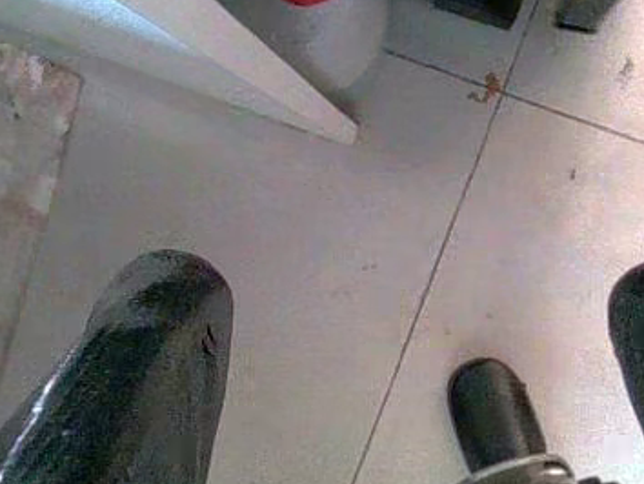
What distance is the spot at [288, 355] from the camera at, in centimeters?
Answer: 68.5
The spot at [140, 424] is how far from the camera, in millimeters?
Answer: 68
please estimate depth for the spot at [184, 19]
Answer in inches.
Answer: 10.2
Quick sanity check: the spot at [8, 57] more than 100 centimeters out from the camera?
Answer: no
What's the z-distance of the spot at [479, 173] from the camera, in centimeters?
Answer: 64.2
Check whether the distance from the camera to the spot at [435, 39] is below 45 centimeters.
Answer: no
